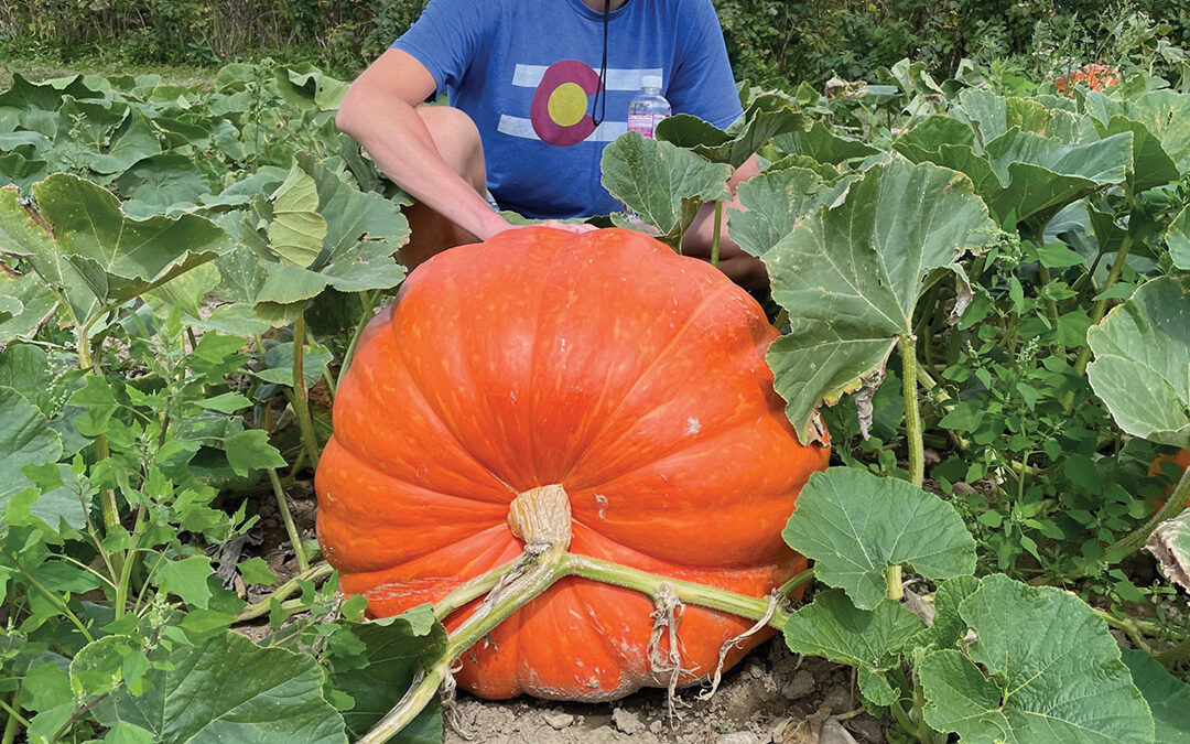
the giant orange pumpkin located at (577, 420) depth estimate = 6.9 ft
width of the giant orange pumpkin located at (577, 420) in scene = 2.3 ft
